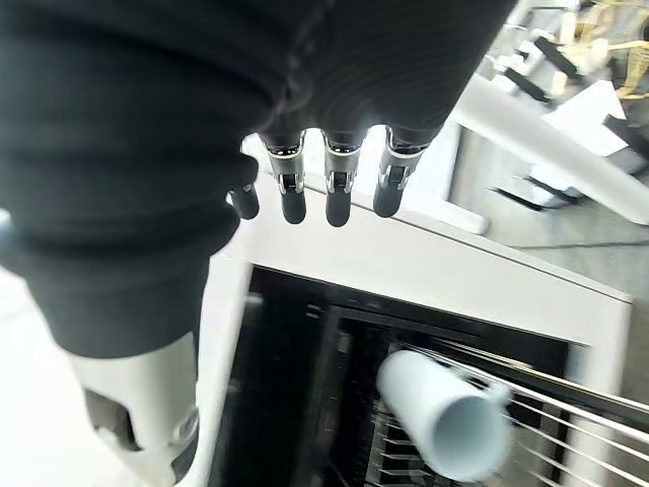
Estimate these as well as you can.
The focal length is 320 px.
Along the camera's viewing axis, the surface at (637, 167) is 589 mm out.
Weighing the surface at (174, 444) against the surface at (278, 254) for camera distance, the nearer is the surface at (174, 444).
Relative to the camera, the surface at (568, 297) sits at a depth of 520 mm.
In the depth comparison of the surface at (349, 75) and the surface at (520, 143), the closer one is the surface at (349, 75).
